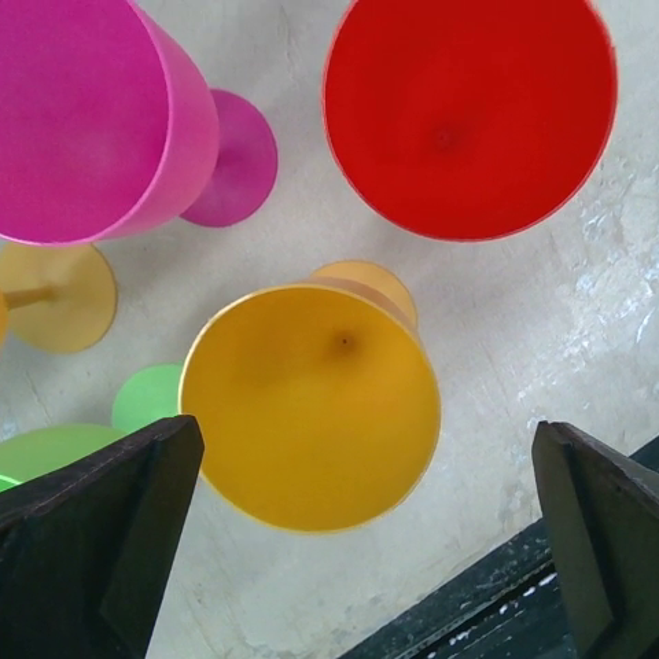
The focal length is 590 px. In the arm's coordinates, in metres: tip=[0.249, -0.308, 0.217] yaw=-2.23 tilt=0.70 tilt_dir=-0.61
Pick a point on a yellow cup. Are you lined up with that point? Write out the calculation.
Yellow cup: pixel (308, 394)
Spot straight below the gripper: (387, 351)
Gap right in the picture ≈ -0.035 m
Gap up in the picture ≈ -0.020 m
Picture right, in the arm's axes = (cos(yaw), sin(yaw)) = (cos(-2.23), sin(-2.23)) = (-0.612, -0.790)
Picture up, in the arm's axes = (-sin(yaw), cos(yaw)) = (0.790, -0.612)
Move = gap right × picture right + gap up × picture up = -0.035 × (-0.612, -0.790) + (-0.020) × (0.790, -0.612) = (0.006, 0.040) m
Goal = tip + move = (0.249, -0.308) + (0.006, 0.040) = (0.255, -0.268) m
Distance to move = √(0.006² + 0.040²) = 0.040 m
Lined up (within 0.02 m)? 0.040 ≥ 0.02, so no
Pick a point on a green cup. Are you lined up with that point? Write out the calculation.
Green cup: pixel (37, 452)
Spot straight below the gripper: (387, 351)
Gap right in the picture ≈ -0.126 m
Gap up in the picture ≈ -0.029 m
Picture right, in the arm's axes = (cos(yaw), sin(yaw)) = (cos(-2.23), sin(-2.23)) = (-0.612, -0.790)
Picture up, in the arm's axes = (-sin(yaw), cos(yaw)) = (0.790, -0.612)
Move = gap right × picture right + gap up × picture up = -0.126 × (-0.612, -0.790) + (-0.029) × (0.790, -0.612) = (0.054, 0.117) m
Goal = tip + move = (0.249, -0.308) + (0.054, 0.117) = (0.303, -0.191) m
Distance to move = √(0.054² + 0.117²) = 0.129 m
Lined up (within 0.02 m)? 0.129 ≥ 0.02, so no
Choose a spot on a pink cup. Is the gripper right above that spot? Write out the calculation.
Pink cup: pixel (73, 137)
Spot straight below the gripper: (387, 351)
Gap right in the picture ≈ -0.123 m
Gap up in the picture ≈ 0.089 m
Picture right, in the arm's axes = (cos(yaw), sin(yaw)) = (cos(-2.23), sin(-2.23)) = (-0.612, -0.790)
Picture up, in the arm's axes = (-sin(yaw), cos(yaw)) = (0.790, -0.612)
Move = gap right × picture right + gap up × picture up = -0.123 × (-0.612, -0.790) + 0.089 × (0.790, -0.612) = (0.146, 0.043) m
Goal = tip + move = (0.249, -0.308) + (0.146, 0.043) = (0.395, -0.265) m
Distance to move = √(0.146² + 0.043²) = 0.152 m
Lined up (within 0.02 m)? 0.152 ≥ 0.02, so no
